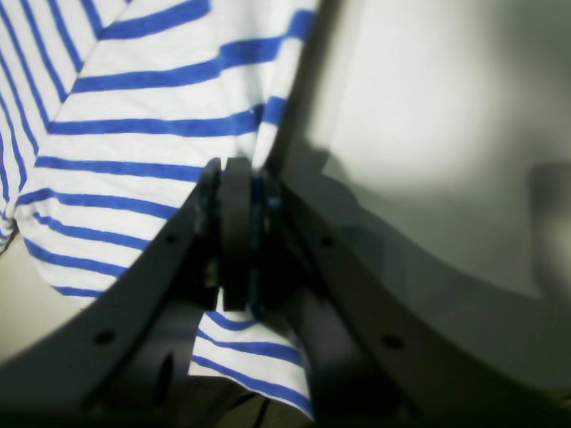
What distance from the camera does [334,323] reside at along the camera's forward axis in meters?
0.07

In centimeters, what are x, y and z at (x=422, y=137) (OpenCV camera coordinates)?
(3.9, -2.2, 10.6)

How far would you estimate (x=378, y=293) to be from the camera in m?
0.07

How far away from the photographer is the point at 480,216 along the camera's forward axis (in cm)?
10.5

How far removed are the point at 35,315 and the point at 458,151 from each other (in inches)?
11.13

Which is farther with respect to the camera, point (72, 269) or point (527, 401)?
point (72, 269)

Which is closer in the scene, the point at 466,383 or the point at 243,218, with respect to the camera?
the point at 466,383

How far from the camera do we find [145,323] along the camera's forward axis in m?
0.06

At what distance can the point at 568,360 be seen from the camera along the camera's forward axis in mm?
105

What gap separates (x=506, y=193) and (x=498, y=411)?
6.7 cm

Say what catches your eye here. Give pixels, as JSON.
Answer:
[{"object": "sleeve fabric", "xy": [170, 113]}]

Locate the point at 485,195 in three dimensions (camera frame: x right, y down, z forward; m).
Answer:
(0.055, -0.005, 0.103)

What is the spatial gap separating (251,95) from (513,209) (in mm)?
81

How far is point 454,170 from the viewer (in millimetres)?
105

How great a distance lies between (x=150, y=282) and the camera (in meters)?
0.07

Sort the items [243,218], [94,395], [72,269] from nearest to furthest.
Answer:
[94,395], [243,218], [72,269]

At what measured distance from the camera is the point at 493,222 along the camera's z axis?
104 mm

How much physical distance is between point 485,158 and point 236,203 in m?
0.07
